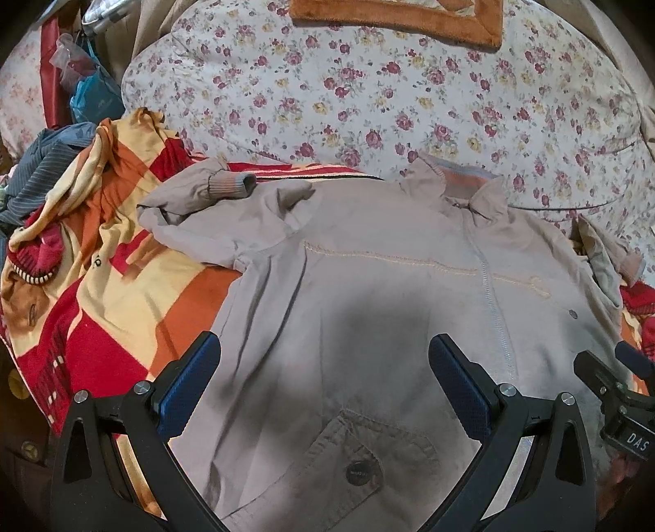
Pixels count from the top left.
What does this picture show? The picture shows a light-coloured jacket laid out on colourful and floral fabrics, with black robotic gripper jaws in the foreground.
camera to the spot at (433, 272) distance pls about 22 centimetres
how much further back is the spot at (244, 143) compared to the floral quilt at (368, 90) about 7 centimetres
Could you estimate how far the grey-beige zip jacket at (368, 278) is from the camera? about 21 centimetres
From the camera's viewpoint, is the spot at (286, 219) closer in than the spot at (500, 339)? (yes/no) no
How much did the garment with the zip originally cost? The photo does not reveal what the garment cost.
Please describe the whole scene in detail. A grey-beige zip jacket is spread out over a red, orange and yellow patterned fabric, with white floral fabric behind it. Other items, including folded grey-blue cloth and a bright blue item, lie towards the upper left. Black gripper jaws with dark blue pads extend into view from the bottom and right edges.
